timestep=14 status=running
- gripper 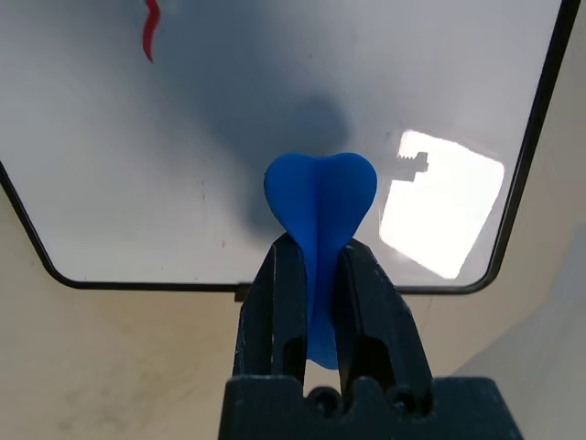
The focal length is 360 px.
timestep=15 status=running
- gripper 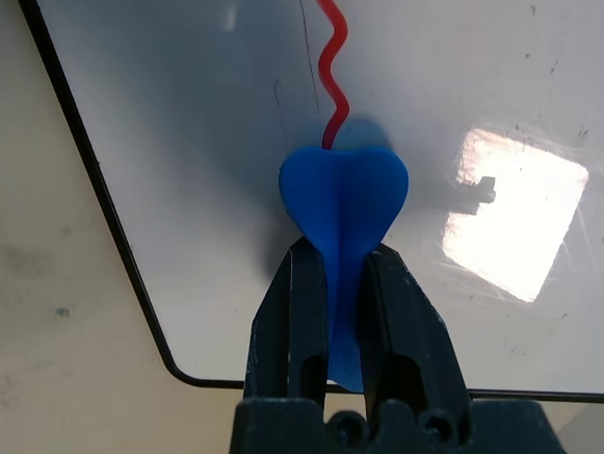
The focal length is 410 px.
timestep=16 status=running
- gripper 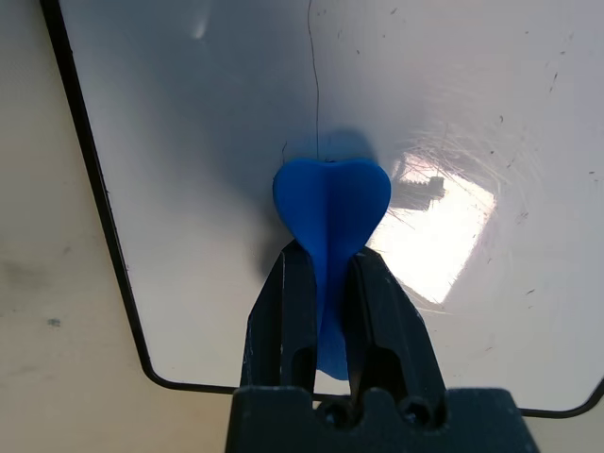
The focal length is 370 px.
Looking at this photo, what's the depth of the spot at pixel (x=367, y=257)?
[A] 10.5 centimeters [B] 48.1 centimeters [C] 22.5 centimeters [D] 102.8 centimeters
[A]

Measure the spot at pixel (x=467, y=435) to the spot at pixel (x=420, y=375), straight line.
1.6 centimeters.

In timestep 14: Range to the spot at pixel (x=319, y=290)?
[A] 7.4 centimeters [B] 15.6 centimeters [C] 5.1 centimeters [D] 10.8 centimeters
[D]

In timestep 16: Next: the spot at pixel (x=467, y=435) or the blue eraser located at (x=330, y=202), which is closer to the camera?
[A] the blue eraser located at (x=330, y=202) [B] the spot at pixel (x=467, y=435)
[B]

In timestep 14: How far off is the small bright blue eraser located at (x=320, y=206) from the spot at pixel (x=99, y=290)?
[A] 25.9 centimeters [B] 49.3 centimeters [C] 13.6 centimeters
[C]

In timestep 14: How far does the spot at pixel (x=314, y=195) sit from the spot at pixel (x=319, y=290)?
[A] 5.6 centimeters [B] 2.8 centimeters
[B]

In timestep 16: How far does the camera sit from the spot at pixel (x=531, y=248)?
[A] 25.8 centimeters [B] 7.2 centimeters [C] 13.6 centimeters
[C]

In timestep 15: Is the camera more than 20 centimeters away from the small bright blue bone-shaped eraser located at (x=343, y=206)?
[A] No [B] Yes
[A]

